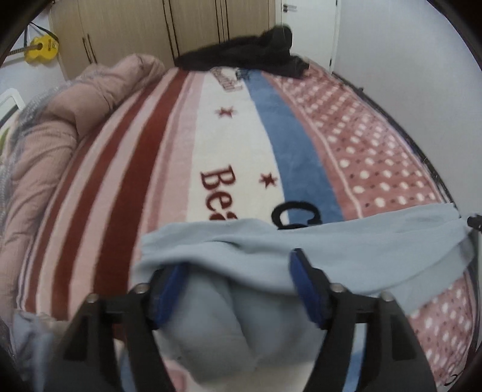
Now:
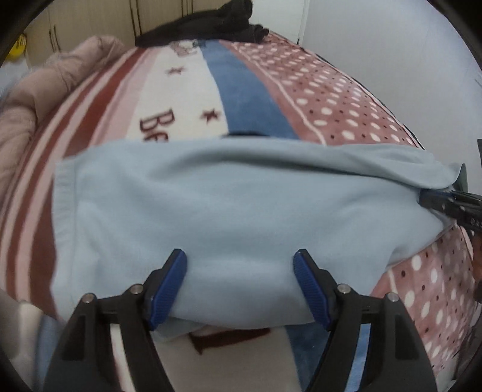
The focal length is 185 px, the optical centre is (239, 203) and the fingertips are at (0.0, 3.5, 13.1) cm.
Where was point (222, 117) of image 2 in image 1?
[279, 183]
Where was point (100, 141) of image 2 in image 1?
[161, 188]
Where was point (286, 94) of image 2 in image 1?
[331, 154]
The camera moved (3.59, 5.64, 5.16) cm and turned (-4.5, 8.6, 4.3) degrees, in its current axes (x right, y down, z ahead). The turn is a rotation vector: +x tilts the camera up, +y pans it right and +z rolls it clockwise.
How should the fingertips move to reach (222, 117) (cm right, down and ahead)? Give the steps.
Match in image 1: (279, 183)
Lens distortion: too large to triangulate
Depth by eye: about 21.8 cm
Right of the camera: about -2.2 cm
Down from the camera: about -11.0 cm
Offset = (right, down, depth) - fingertips = (-2.2, -11.0, 21.8) - (0.0, 3.5, 13.1) = (-2.2, -14.5, 8.7) cm
Is that point where the fingertips would close? no
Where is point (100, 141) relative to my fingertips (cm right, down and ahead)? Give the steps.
Match in image 1: (161, 188)
Lens distortion: too large to triangulate
Depth by eye: about 20.5 cm
Right of the camera: about -20.7 cm
Down from the camera: about -9.1 cm
Offset = (right, down, depth) - fingertips = (-20.7, -9.1, 20.5) - (0.0, 3.5, 13.1) = (-20.7, -12.6, 7.4) cm
Is that point where the fingertips would close? no
